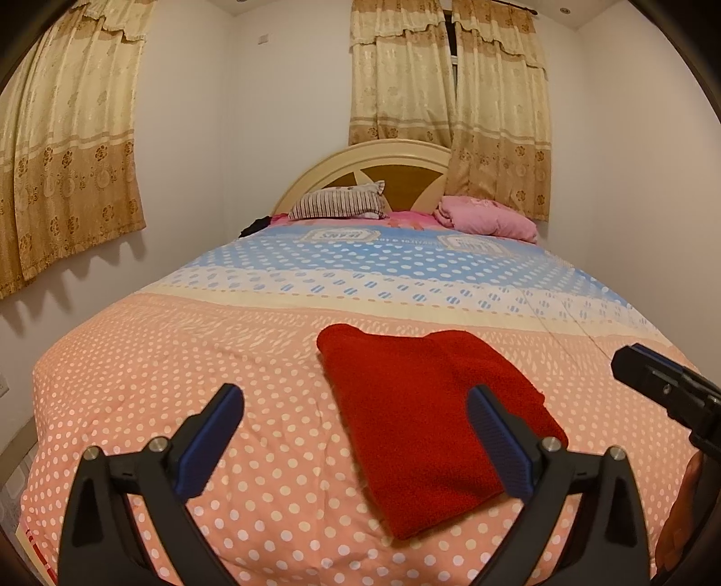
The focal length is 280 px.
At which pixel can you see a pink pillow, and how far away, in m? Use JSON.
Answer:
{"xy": [487, 221], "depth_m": 1.297}

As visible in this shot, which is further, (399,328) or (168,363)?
(399,328)

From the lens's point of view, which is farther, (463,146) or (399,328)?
(463,146)

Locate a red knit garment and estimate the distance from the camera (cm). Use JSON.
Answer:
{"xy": [428, 415], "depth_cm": 23.0}

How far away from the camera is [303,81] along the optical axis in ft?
5.11

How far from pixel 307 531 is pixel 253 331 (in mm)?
345

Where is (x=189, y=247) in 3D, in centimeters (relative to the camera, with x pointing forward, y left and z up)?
(172.1, 118.0, 43.6)

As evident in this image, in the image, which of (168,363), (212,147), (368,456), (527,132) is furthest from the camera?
(212,147)

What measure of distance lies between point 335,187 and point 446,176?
76.2 cm

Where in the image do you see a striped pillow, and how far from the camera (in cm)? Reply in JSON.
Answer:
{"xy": [338, 205], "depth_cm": 161.1}

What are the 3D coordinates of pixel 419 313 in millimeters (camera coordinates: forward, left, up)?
(514, -130, -11)

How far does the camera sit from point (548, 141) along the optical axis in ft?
4.46

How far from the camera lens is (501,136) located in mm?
1429

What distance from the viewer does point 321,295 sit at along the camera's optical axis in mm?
578

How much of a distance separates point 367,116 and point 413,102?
0.35m

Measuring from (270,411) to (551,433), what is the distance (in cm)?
28.9

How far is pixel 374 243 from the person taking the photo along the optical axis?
1.01 metres

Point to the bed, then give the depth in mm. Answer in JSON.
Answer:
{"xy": [180, 361], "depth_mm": 359}

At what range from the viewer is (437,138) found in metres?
1.61

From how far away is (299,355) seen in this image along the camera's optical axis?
0.39 metres

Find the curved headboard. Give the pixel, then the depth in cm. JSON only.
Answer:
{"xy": [383, 158], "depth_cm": 169.6}

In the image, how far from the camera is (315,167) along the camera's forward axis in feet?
5.94
